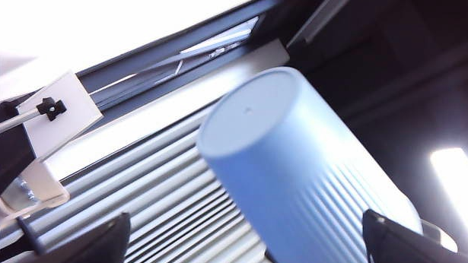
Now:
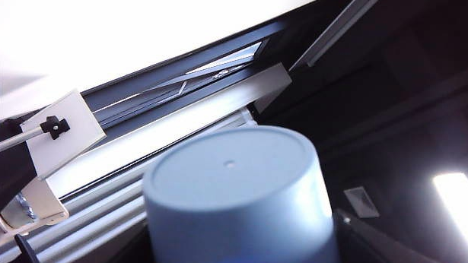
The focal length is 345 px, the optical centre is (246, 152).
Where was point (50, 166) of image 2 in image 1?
[49, 147]
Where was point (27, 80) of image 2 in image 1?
[20, 61]
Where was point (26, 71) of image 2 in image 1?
[19, 53]
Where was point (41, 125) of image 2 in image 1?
[37, 106]
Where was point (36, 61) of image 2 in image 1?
[29, 42]
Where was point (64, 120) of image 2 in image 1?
[60, 101]
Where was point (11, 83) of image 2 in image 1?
[4, 65]
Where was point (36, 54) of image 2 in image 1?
[29, 34]
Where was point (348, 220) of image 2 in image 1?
on the gripper
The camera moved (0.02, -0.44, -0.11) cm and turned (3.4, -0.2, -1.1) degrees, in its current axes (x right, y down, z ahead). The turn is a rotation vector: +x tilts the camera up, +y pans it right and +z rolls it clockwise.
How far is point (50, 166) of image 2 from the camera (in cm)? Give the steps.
In image 1: (49, 147)
Lens distortion: small
With the camera's turn undone = (49, 147) rotated by (-3.4, 0.2, 1.1) degrees = (50, 164)
Disparity in y = 164 − 166 = -2 px, too small to triangulate
Depth by eye ≈ 94.5 cm
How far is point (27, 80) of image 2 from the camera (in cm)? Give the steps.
In image 1: (20, 61)
Lens distortion: small
With the camera's turn undone = (20, 61) rotated by (-3.4, 0.2, 1.1) degrees = (26, 79)
Disparity in x = 26 − 27 = -1 px, too small to triangulate
Depth by eye ≈ 123.4 cm
